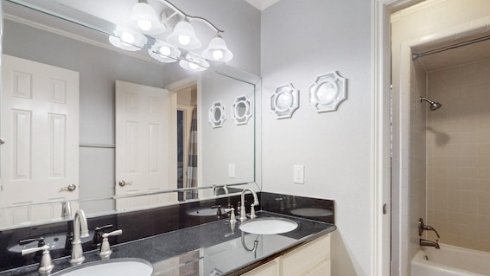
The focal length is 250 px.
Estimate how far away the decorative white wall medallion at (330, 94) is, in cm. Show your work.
Endpoints: (328, 72), (328, 112)
Real size: about 24.9 cm
Size in the image = 112 - 72 = 40 px
Distance = focal length * real size / size in the image = 250 * 24.9 / 40 = 155.6 cm
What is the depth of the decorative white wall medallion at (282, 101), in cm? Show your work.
Endpoints: (284, 85), (284, 118)
Real size: about 24.5 cm
Size in the image = 118 - 85 = 33 px
Distance = focal length * real size / size in the image = 250 * 24.5 / 33 = 185.6 cm
